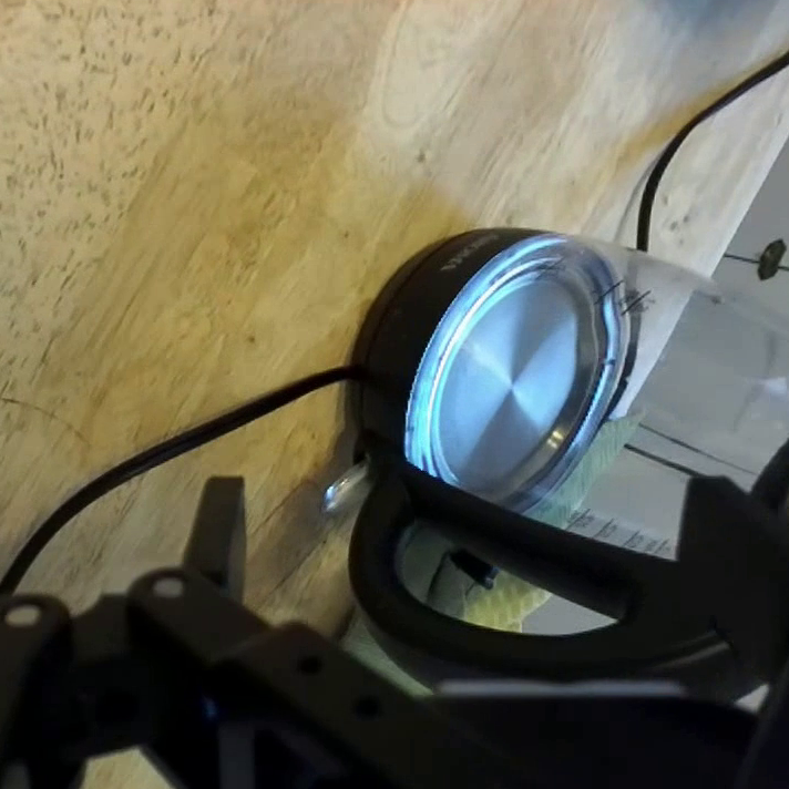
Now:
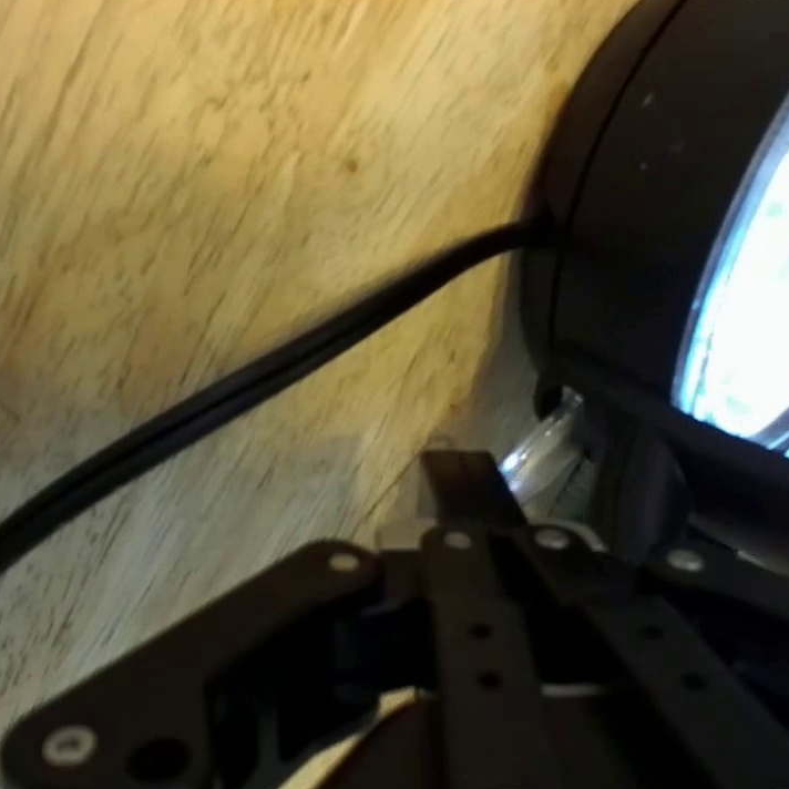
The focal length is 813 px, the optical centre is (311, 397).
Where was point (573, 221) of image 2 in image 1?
[367, 367]
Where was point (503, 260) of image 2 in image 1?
[340, 386]
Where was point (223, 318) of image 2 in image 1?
[186, 407]
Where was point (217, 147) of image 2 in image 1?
[186, 332]
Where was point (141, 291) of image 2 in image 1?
[149, 393]
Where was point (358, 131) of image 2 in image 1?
[254, 324]
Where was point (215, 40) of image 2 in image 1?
[187, 290]
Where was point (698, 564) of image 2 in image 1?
on the gripper
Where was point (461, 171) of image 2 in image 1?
[311, 341]
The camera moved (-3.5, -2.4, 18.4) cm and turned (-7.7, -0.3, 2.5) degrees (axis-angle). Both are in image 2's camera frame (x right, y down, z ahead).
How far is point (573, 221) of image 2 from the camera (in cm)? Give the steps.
Same point in image 1: (367, 367)
Lens distortion: small
With the camera's turn undone = (367, 367) rotated by (7.7, 0.3, -2.5) degrees = (368, 254)
Parallax in x = 368 - 573 = -205 px
Pixels from centre = 368 - 311 = 57 px
Depth = (focal length * move right - pixels from centre * move ahead) / parallax = (813 * (-3.5) - 57 * 18.4) / (-205) = (-2845.5 - 1048.8) / (-205) = -3894.3 / (-205) = 19.0 cm
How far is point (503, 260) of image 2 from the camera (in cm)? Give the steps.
Same point in image 1: (340, 386)
Lens distortion: small
With the camera's turn undone = (340, 386) rotated by (7.7, 0.3, -2.5) degrees = (342, 275)
Parallax in x = 342 - 503 = -161 px
Pixels from centre = 342 - 311 = 31 px
Depth = (focal length * move right - pixels from centre * move ahead) / parallax = (813 * (-3.5) - 31 * 18.4) / (-161) = (-2845.5 - 570.4) / (-161) = -3415.9 / (-161) = 21.2 cm
